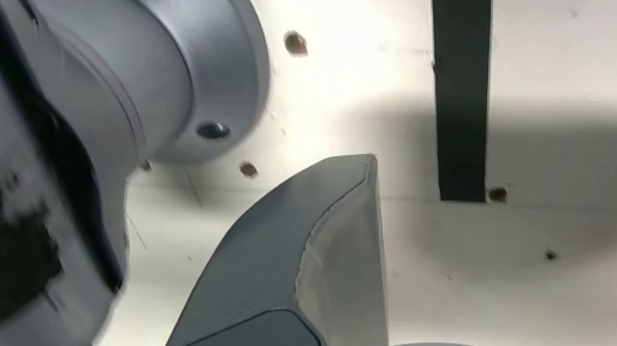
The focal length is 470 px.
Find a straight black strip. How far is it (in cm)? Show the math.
Location: (463, 47)
Endpoints: (433, 58), (488, 58)
Span in pixels = 488 - 433 = 55 px
Physical span ≈ 2.0 cm
Depth = focal length * physical span / span in pixels = 470 * 2.0 / 55 = 17.1 cm
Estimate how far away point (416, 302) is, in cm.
25.9
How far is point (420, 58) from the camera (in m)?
0.17
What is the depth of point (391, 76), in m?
0.18
